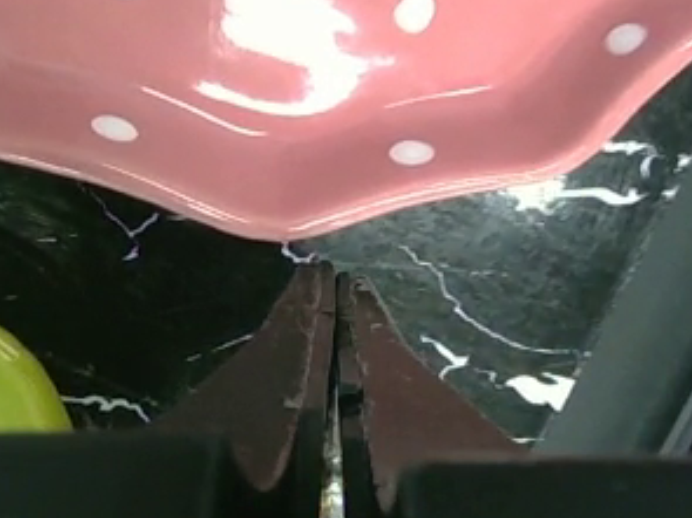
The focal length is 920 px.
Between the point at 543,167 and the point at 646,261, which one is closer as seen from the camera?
the point at 543,167

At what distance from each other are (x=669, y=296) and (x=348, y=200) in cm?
8.2

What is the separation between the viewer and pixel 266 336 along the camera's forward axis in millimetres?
114

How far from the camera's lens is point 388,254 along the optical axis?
0.17 m

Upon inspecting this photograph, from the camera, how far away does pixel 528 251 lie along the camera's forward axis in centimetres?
17.8

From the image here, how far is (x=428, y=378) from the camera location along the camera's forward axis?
0.10m

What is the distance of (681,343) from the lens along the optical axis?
7.54 inches

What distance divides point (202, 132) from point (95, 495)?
10.9cm

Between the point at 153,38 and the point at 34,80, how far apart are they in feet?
0.07

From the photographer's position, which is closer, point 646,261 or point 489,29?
point 489,29

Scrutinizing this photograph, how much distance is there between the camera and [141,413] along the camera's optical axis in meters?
0.09

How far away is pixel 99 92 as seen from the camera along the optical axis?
0.462ft

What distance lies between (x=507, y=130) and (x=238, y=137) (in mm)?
45

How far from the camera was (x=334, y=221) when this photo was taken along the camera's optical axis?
0.14 m

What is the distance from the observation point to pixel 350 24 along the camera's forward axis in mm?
150

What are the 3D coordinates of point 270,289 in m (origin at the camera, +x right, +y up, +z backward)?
(-0.014, -0.005, -0.168)

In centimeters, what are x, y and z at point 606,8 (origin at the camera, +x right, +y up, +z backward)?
(4.6, 4.4, -15.7)

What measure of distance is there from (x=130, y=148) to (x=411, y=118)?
47mm

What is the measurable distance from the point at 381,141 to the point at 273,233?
0.081ft

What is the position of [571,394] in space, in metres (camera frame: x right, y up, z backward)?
(0.046, -0.027, -0.188)

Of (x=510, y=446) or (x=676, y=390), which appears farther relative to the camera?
(x=676, y=390)

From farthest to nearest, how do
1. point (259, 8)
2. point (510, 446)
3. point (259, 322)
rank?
point (259, 8), point (259, 322), point (510, 446)

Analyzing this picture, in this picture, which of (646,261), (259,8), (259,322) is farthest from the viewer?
(646,261)
